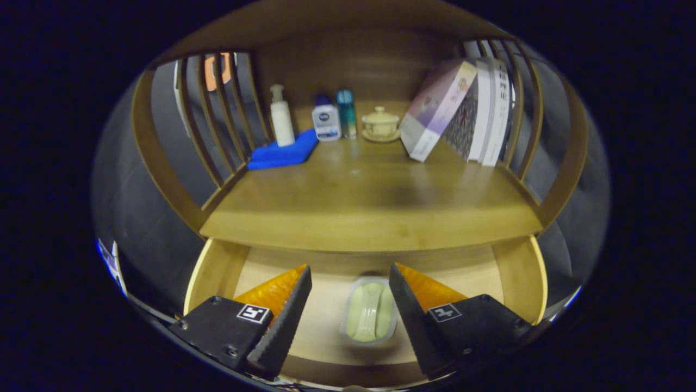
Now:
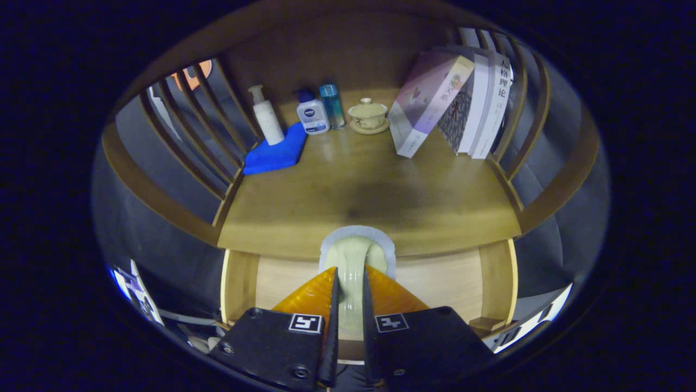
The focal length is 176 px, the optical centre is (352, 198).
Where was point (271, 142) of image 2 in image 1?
[280, 144]
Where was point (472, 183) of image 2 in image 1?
[485, 185]
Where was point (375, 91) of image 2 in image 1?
[388, 103]
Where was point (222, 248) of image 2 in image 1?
[204, 236]
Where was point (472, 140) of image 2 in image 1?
[481, 145]
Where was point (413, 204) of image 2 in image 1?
[427, 200]
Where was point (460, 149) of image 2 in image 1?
[470, 155]
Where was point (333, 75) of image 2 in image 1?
[350, 85]
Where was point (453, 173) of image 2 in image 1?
[466, 178]
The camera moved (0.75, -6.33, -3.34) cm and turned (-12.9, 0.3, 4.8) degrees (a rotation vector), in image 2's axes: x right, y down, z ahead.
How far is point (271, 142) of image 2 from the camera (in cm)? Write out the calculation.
Match in image 1: (280, 144)
Lens distortion: too large to triangulate
Depth by eye ≈ 37.1 cm
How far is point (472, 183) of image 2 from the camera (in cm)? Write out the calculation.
Match in image 1: (485, 185)
Lens distortion: too large to triangulate
Depth by eye ≈ 24.8 cm
